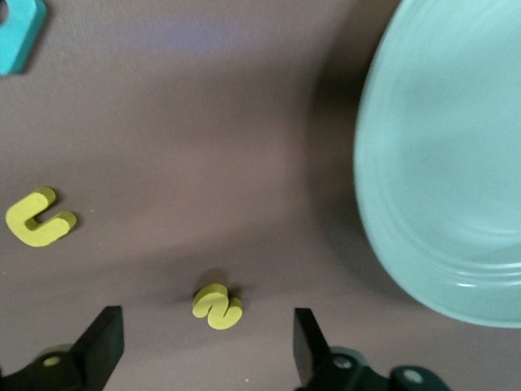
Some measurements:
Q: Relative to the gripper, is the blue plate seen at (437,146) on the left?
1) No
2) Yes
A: 1
